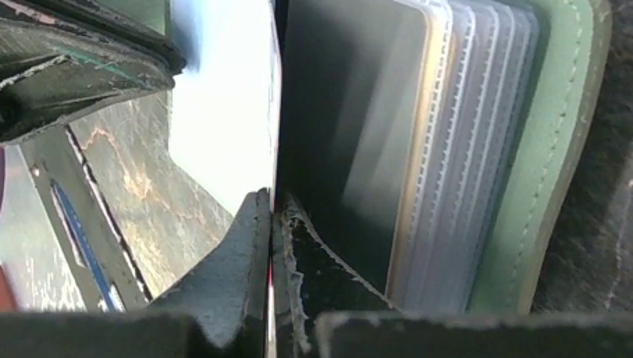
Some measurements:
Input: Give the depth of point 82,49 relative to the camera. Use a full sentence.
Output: In this image, the depth of point 82,49 is roughly 18.6 centimeters.
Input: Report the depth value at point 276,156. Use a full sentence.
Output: From the look of it, point 276,156 is 14.7 centimeters from the camera.
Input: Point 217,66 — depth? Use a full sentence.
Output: Point 217,66 sits 18.0 centimeters from the camera.
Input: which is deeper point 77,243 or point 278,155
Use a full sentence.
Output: In terms of distance to the camera, between point 77,243 and point 278,155 the larger belongs to point 77,243.
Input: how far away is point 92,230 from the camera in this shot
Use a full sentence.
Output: Relative to the camera, point 92,230 sits at a depth of 37.9 centimeters.
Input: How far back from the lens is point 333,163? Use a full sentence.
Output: In camera coordinates, point 333,163 has a depth of 13.3 centimeters.
